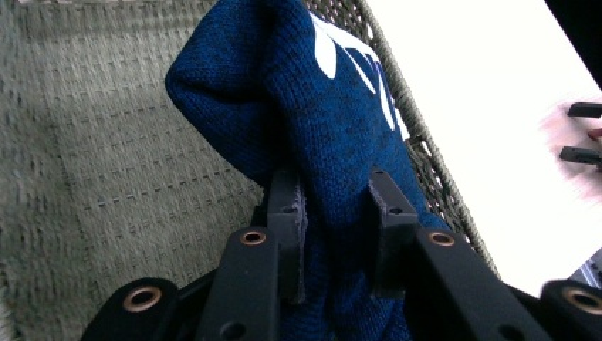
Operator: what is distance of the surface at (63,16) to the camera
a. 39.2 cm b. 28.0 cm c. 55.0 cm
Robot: b
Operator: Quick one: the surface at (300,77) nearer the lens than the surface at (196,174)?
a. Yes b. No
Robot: a
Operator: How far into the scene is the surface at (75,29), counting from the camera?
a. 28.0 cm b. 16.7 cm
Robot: a
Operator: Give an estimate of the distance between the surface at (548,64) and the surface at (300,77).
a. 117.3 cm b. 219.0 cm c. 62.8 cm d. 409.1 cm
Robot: c
